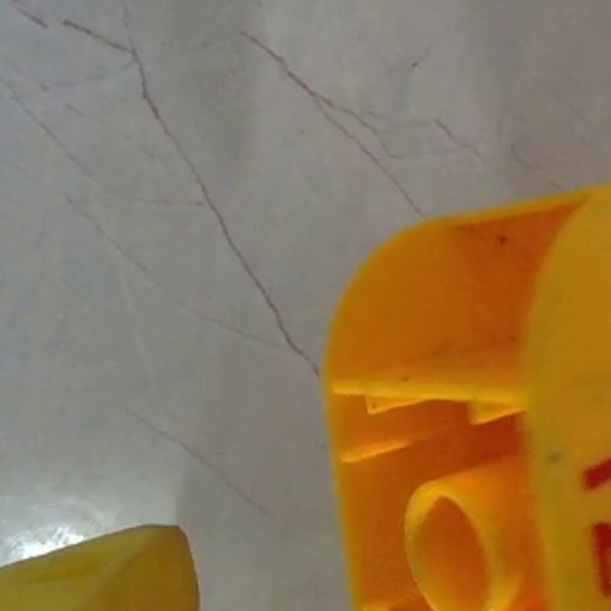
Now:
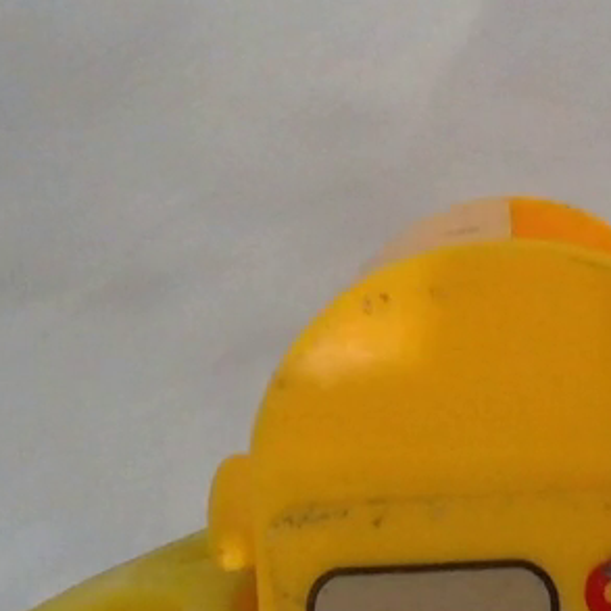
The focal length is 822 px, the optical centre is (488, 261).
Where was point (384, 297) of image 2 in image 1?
moved
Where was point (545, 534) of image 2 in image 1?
moved
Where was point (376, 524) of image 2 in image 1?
moved
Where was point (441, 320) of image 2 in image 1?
moved
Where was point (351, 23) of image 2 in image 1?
out of view
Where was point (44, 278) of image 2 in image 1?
out of view
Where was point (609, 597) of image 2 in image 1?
moved
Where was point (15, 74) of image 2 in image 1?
out of view
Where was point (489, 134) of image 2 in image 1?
out of view
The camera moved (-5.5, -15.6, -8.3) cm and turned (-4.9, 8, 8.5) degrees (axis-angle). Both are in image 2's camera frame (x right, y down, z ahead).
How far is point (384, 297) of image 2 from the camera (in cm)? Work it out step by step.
Same point in image 1: it moved, so can't triangulate
Estimated depth ≈ 6.2 cm
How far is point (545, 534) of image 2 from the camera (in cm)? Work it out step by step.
Same point in image 1: it moved, so can't triangulate
Estimated depth ≈ 6.4 cm
